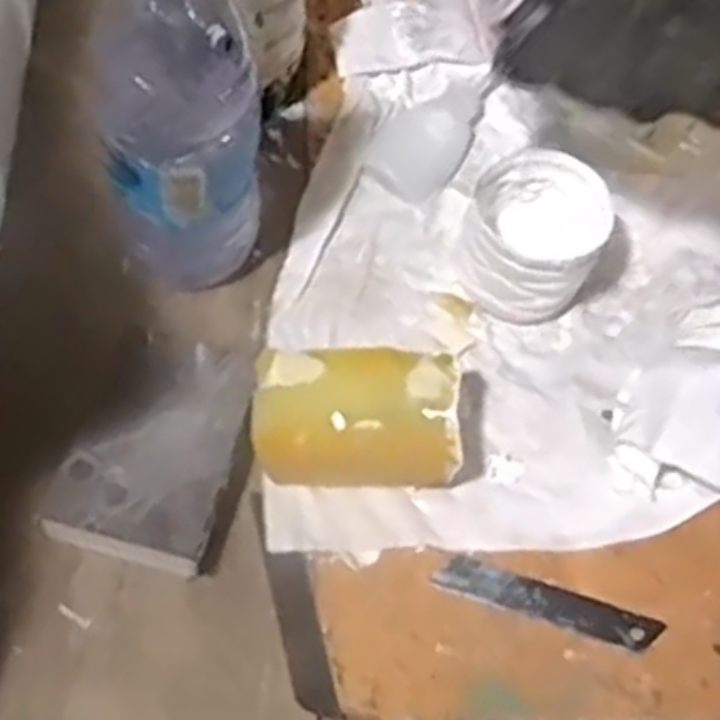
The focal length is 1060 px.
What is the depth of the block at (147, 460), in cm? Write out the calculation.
Edges: (199, 343), (122, 559)
True size ≈ 10.1 cm
Size in pixels = √((199 − 122)² + (559 − 343)²) = 229 px
Depth = focal length × true size ÷ size in pixels = 1060 × 10.1 ÷ 229 = 46.8 cm
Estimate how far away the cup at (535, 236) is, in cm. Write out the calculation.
Edges: (533, 149), (533, 324)
True size ≈ 8.4 cm
Size in pixels = 324 − 149 = 175 px
Depth = focal length × true size ÷ size in pixels = 1060 × 8.4 ÷ 175 = 50.9 cm
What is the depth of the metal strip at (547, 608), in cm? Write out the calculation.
Edges: (441, 567), (655, 639)
True size ≈ 9.9 cm
Size in pixels = √((655 − 441)² + (639 − 567)²) = 226 px
Depth = focal length × true size ÷ size in pixels = 1060 × 9.9 ÷ 226 = 46.4 cm
